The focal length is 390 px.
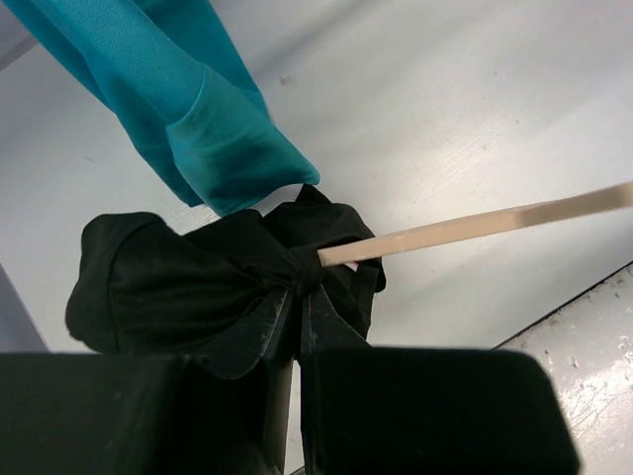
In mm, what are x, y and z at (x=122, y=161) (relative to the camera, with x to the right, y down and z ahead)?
(-269, -116, 542)

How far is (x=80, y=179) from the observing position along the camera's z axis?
1.796 feet

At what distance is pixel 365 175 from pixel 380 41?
182mm

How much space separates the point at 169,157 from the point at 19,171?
40.9 centimetres

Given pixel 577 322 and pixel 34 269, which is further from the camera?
pixel 34 269

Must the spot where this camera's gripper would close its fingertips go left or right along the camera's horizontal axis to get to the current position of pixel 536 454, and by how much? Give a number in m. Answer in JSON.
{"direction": "right", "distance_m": 0.023}

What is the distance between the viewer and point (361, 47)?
514 mm

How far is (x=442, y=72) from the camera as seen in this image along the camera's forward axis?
50.2cm

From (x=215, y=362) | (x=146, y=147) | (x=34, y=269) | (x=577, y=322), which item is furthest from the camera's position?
(x=34, y=269)

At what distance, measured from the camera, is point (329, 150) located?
1.683ft

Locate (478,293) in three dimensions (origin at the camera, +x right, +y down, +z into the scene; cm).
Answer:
(21.0, 6.3, 48.7)

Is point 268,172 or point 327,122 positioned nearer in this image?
point 268,172

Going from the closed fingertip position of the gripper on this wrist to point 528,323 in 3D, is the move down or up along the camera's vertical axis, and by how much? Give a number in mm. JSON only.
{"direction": "down", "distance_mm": 82}

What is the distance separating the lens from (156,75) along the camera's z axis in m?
0.203

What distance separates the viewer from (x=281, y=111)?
52.1 cm

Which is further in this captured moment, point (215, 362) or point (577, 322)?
point (577, 322)

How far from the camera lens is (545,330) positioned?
477 millimetres

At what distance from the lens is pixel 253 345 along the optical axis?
0.275 ft

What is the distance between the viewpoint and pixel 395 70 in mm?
508

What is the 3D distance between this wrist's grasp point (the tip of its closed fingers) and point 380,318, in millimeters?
370

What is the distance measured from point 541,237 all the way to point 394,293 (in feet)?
0.647

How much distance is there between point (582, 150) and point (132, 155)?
597 millimetres

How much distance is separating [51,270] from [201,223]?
230 millimetres

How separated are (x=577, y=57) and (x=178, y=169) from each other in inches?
20.08

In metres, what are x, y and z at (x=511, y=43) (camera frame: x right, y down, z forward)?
(0.258, -0.260, 0.495)

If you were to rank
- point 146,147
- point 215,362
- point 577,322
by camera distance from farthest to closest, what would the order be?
1. point 577,322
2. point 146,147
3. point 215,362

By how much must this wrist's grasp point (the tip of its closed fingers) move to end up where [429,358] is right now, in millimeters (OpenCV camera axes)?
(16, -6, -114)
